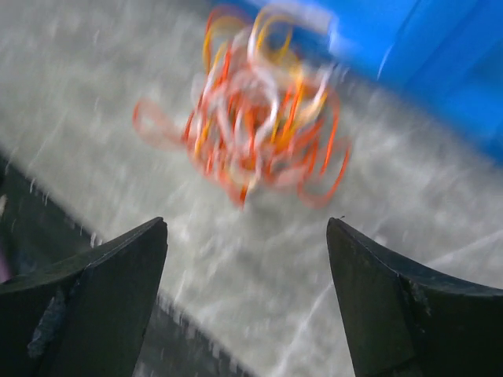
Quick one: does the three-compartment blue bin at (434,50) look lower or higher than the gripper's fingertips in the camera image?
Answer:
Higher
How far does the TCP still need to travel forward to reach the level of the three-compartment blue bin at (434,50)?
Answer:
About 2.9 cm
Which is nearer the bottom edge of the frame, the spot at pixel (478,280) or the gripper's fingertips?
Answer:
The spot at pixel (478,280)
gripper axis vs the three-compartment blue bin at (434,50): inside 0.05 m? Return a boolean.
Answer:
False
